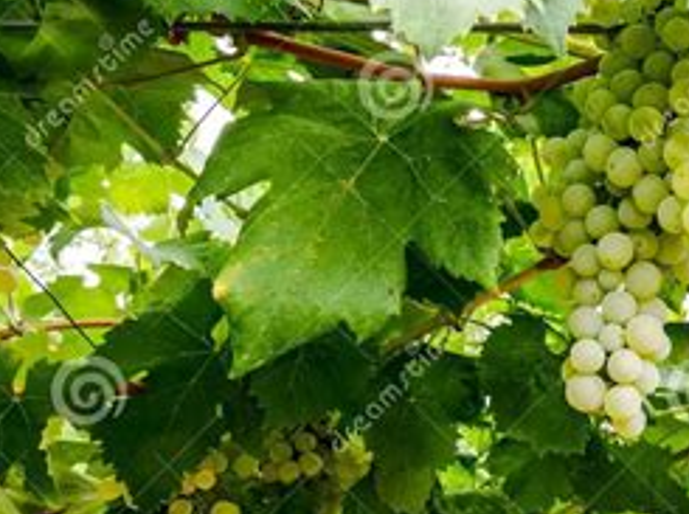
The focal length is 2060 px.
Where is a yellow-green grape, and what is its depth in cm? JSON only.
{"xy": [645, 192], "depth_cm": 94.8}
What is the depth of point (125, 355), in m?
1.126
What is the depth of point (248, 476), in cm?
117.2
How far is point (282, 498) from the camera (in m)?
1.188
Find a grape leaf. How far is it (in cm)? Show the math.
Location: (347, 212)
Opposite edges: (217, 282), (493, 136)
Size in pixels = √((493 − 217)² + (282 − 136)²) = 312 px
Actual size ≈ 14.6 cm
Depth = focal length × actual size / size in pixels = 2060 × 14.6 / 312 = 96.4 cm
